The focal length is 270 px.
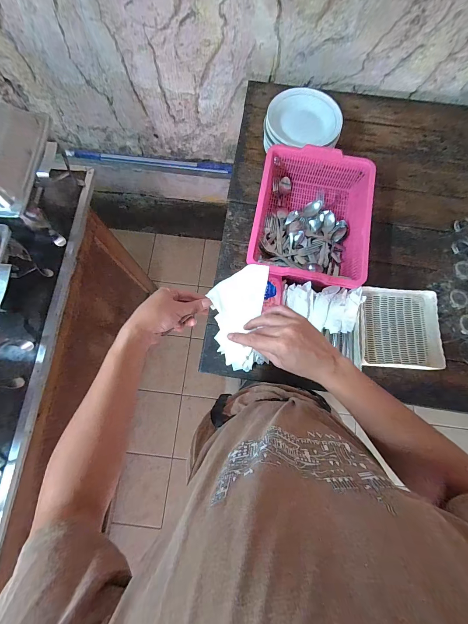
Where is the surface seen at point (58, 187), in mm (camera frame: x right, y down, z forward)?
(-485, -343, 748)

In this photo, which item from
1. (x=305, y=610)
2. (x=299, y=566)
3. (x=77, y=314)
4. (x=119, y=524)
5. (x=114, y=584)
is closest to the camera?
(x=305, y=610)

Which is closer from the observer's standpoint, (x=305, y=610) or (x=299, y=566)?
(x=305, y=610)

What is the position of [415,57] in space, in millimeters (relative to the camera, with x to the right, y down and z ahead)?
(597, -837, 887)

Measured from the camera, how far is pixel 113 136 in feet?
4.608

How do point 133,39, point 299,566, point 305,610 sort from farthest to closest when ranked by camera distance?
1. point 133,39
2. point 299,566
3. point 305,610

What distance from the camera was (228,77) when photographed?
105.6cm

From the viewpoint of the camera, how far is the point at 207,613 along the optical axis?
16.1 centimetres

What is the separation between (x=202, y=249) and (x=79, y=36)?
951mm

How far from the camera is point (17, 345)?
2.144ft

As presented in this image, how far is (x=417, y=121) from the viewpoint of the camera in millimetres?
981

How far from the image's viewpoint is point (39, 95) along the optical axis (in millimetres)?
1234

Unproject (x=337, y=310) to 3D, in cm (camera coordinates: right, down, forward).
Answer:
(28.2, -0.4, 73.4)

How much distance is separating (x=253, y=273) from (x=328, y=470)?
31.6cm

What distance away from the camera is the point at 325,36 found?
0.876m

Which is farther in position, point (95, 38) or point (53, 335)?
point (95, 38)

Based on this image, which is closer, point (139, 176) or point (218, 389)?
point (218, 389)

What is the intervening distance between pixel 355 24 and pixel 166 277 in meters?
1.228

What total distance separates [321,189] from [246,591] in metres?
0.905

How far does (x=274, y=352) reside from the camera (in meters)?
0.379

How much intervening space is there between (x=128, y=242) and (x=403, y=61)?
1404 millimetres

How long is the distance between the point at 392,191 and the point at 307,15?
1.965 feet

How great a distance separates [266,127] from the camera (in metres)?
0.831
